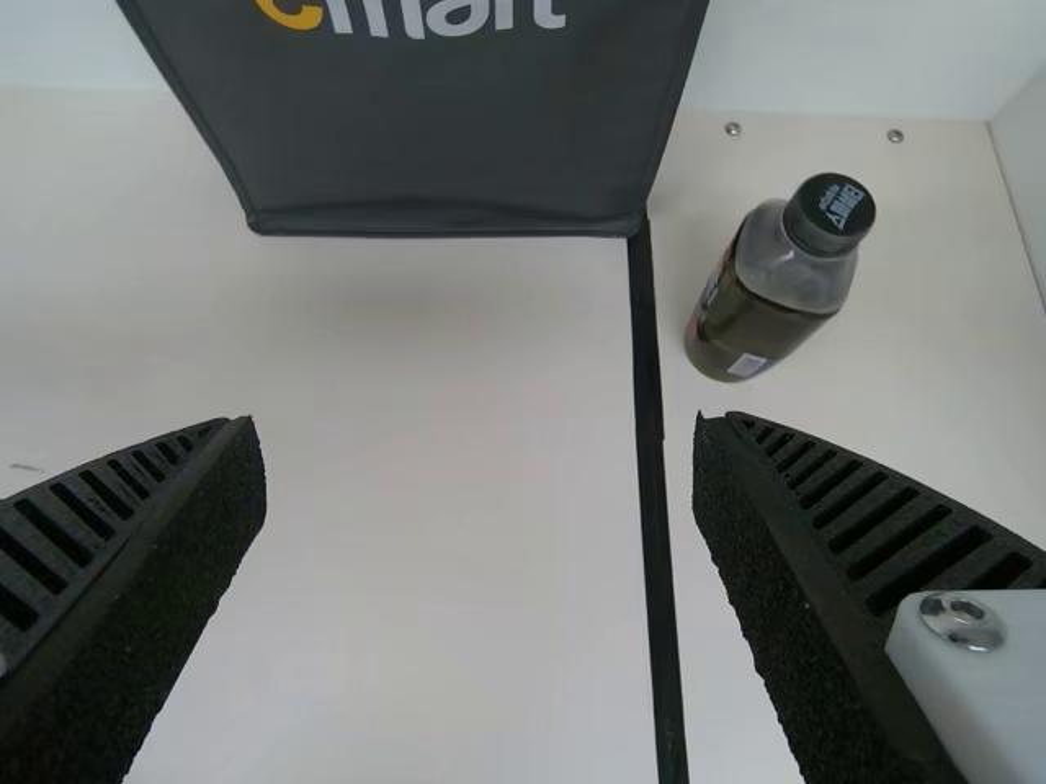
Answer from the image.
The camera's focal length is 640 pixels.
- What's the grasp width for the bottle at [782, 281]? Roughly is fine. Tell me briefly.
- 7 cm, roughly.
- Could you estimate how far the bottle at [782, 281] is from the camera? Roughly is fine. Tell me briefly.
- 34 cm, roughly.
